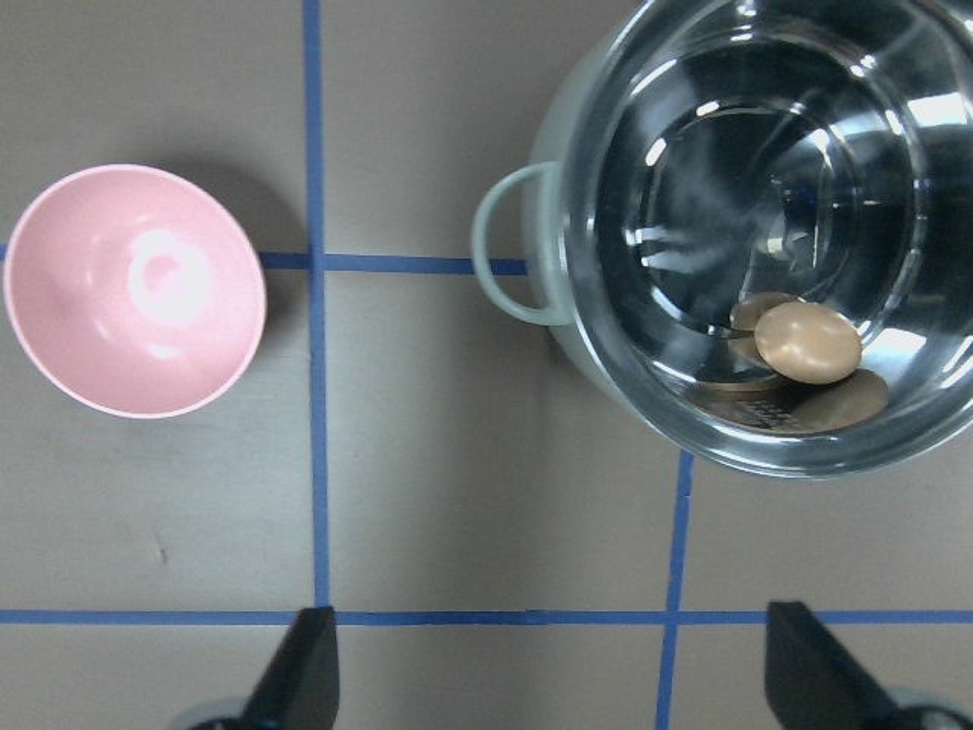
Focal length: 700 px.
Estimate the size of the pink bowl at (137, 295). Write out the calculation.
True size ≈ 13.4 cm
Edge pixels: (40, 197), (228, 385)
Size in the image = √((228 - 40)² + (385 - 197)²) = 266 px
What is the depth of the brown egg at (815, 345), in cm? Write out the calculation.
True size ≈ 5.6 cm
Edge pixels: (760, 318), (856, 366)
Size in the image = √((856 - 760)² + (366 - 318)²) = 107 px
Distance = focal length · true size / size in the image = 700 · 5.6 / 107 = 36.6 cm
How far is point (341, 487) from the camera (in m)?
0.456
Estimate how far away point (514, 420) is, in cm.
45.4
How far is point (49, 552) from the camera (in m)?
0.455
